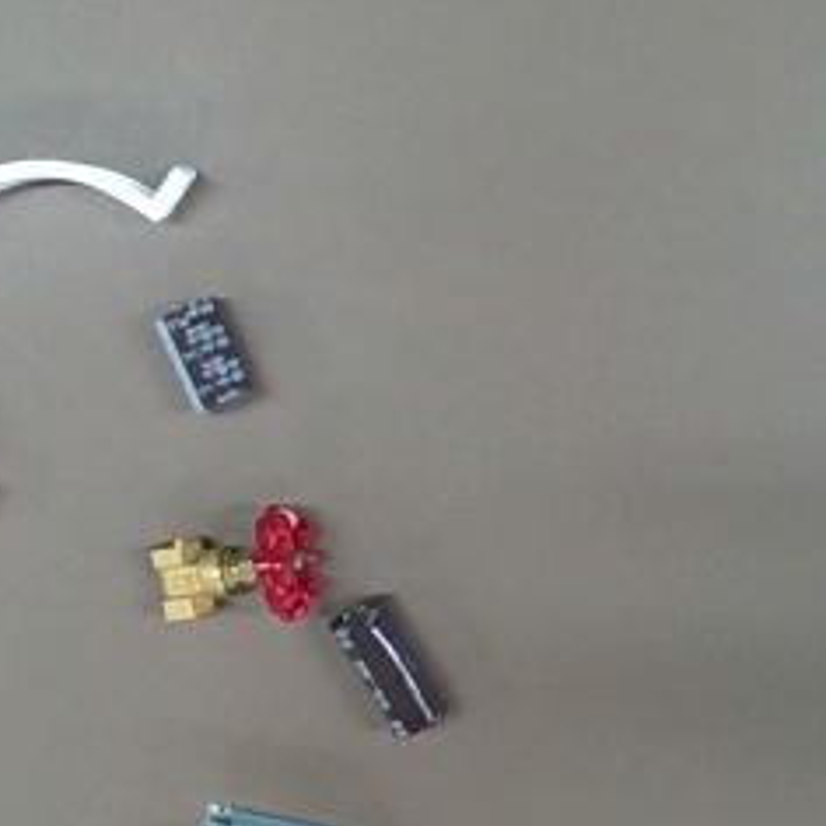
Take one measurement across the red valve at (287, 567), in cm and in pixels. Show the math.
True size ~ 5.1 cm
Edge pixels: (287, 505), (287, 621)
Size in pixels = 621 - 505 = 116 px
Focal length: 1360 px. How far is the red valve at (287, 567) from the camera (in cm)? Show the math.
Distance = focal length * true size / size in pixels = 1360 * 5.1 / 116 = 59.8 cm
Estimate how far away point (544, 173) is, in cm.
61.3
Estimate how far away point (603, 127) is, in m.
0.610
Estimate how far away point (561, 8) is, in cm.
60.4
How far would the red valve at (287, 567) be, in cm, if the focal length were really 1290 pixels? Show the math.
Distance = focal length * true size / size in pixels = 1290 * 5.1 / 116 = 56.7 cm
